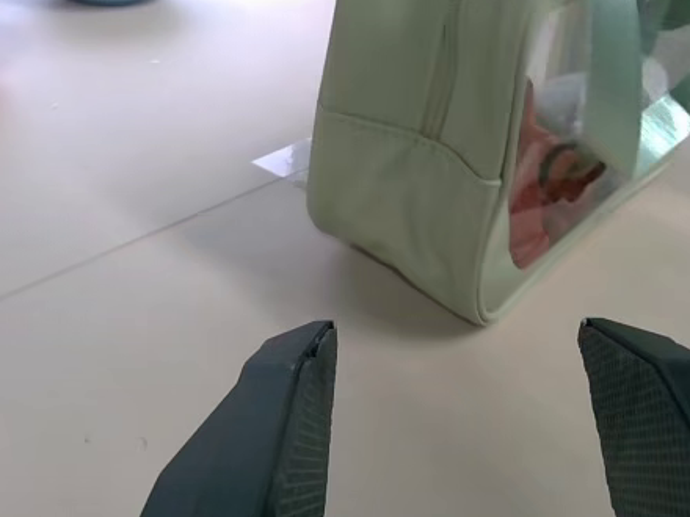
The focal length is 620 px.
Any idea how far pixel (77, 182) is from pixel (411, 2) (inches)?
It's about 8.1 in.
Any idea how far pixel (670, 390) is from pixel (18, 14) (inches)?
It's about 23.8 in.
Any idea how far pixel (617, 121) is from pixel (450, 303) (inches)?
It's about 3.8 in.
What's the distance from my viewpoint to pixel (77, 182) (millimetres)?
The depth is 334 mm.
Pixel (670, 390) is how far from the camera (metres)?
Around 0.069 m.
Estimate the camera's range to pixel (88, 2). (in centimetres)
About 57.5 cm.
